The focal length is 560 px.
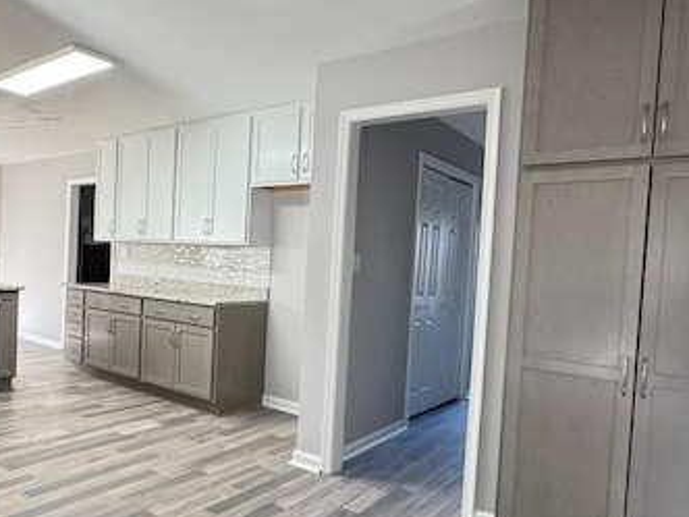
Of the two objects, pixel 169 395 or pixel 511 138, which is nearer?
pixel 511 138

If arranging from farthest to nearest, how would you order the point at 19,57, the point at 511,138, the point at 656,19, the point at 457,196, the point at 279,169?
the point at 457,196
the point at 279,169
the point at 19,57
the point at 511,138
the point at 656,19

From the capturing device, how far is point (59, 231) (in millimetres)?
6781

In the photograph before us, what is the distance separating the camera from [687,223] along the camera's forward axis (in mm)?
2198

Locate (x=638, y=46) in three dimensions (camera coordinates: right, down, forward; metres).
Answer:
(1.08, -0.79, 2.31)

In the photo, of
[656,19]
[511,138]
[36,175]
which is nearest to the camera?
[656,19]

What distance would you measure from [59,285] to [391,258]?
191 inches

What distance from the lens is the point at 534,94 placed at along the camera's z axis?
8.20ft

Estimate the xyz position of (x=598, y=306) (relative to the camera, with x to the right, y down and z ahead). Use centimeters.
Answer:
(98, 20, 234)

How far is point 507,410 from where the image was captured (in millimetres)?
2518

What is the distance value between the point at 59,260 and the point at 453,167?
501 cm

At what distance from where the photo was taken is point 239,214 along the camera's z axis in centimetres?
454

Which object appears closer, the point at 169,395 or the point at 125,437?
the point at 125,437

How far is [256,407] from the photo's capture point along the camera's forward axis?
4650mm

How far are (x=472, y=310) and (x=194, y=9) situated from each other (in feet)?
12.6

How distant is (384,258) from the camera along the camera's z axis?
3.91 m

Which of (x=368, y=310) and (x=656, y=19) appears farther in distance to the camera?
(x=368, y=310)

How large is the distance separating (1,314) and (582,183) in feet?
14.4

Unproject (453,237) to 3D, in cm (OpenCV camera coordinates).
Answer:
(91, -17, 505)

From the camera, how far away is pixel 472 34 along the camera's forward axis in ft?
9.73

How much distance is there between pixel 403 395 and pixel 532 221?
2.20 metres

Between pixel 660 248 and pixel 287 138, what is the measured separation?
2750mm

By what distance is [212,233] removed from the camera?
4706 mm
